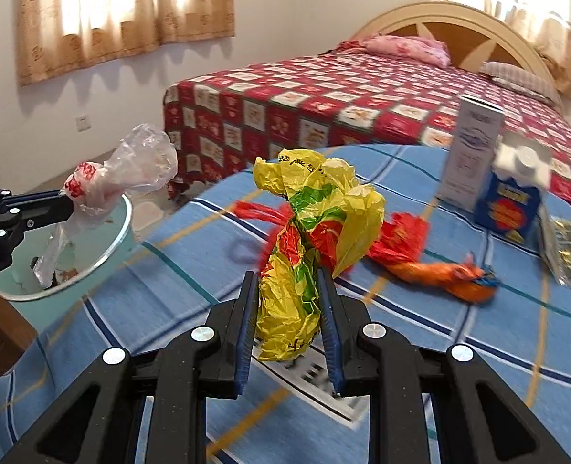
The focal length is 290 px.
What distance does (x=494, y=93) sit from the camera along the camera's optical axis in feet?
3.596

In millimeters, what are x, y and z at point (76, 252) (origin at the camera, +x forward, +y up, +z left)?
(391, -42, 338)

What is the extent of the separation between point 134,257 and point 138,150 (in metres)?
0.100

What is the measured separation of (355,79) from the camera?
93.5cm

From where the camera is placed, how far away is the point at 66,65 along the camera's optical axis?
1053mm

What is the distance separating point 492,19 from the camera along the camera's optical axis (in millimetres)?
1359

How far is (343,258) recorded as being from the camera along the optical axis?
0.431 feet

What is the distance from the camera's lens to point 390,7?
1.844 m

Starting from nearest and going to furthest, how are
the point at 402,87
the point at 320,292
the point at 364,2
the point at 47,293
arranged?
1. the point at 320,292
2. the point at 47,293
3. the point at 402,87
4. the point at 364,2

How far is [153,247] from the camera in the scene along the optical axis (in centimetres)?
24.1

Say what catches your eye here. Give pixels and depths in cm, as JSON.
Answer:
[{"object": "yellow bag", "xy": [310, 226], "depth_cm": 12.8}]

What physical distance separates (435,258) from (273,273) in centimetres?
19.0

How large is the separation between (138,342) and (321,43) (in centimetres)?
296.6

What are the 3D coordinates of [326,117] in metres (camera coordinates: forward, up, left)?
(0.625, 0.256, -0.093)

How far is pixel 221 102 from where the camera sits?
82.3cm

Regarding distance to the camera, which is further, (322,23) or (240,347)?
(322,23)

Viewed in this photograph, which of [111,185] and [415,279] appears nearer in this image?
[111,185]

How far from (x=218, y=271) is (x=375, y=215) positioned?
0.143 metres
